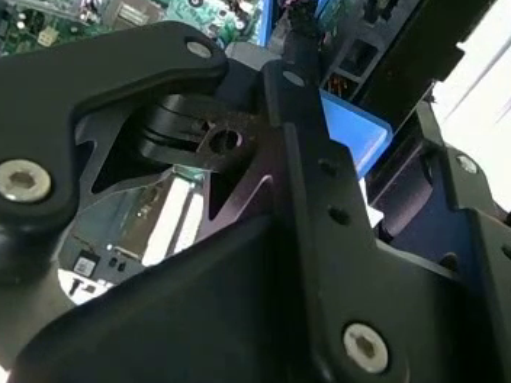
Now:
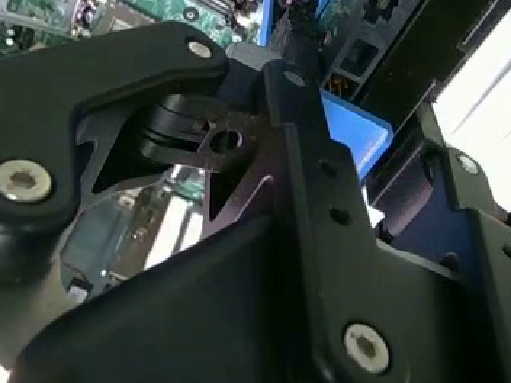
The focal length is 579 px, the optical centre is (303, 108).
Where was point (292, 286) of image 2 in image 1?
on the gripper
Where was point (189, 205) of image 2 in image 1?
[191, 186]
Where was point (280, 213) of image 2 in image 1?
on the gripper
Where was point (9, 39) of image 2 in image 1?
[20, 23]
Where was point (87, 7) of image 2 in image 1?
out of view
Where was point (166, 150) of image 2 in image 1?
on the gripper
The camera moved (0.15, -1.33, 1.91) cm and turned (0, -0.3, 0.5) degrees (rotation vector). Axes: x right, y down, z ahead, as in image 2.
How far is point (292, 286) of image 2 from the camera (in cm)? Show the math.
Same point in image 1: it moves with the camera, so can't triangulate
Depth ≈ 7.0 cm
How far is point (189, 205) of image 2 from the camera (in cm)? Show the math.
Same point in image 1: (191, 186)
Lens distortion: small
Corrected for the turn = (191, 186) rotated by (0, 0.3, -0.5) degrees = (195, 187)
Parallax in y = 187 - 205 = -18 px
Pixels from centre = 187 - 108 = 79 px
Depth = (focal length × move down - pixels from centre × move ahead) / parallax = (579 × (-1.33) - 79 × 1.91) / (-18) = (-770.07 - 150.89) / (-18) = -920.96 / (-18) = 51.2 cm
